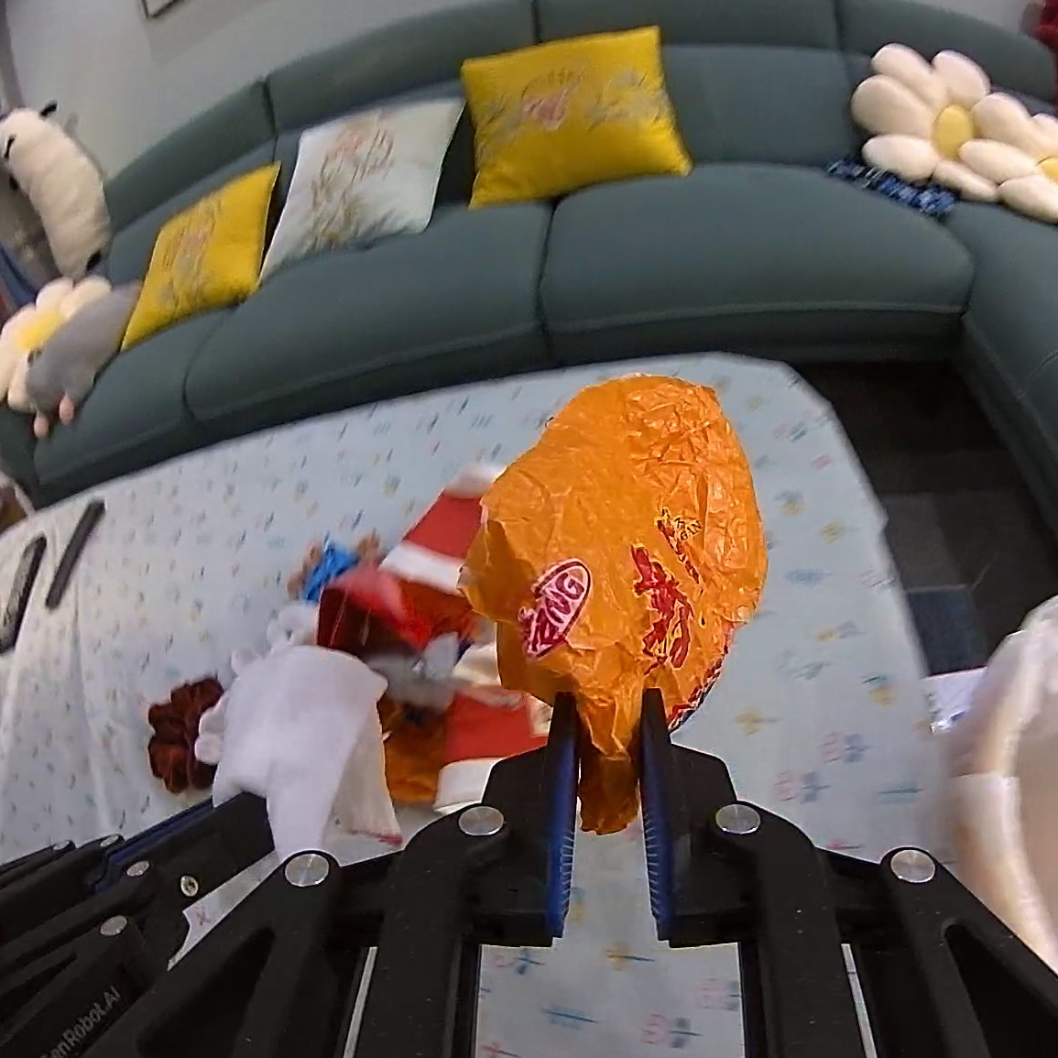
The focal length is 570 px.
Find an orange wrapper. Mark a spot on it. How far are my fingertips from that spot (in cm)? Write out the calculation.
Where the fingertips would meet: at (614, 728), depth: about 12.9 cm
Orange wrapper: at (618, 557), depth: about 11.8 cm
Ahead = object depth - fingertip depth = 11.8 - 12.9 = -1.1 cm
Right of the fingertips: about 0.1 cm
Down from the fingertips: about -3.9 cm
Total distance = sqrt(ahead^2 + right^2 + down^2) = sqrt((-1.1)^2 + 0.1^2 + (-3.9)^2) = 4.1 cm
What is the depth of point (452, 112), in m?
0.892
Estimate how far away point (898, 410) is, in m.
1.022
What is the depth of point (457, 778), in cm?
23.4
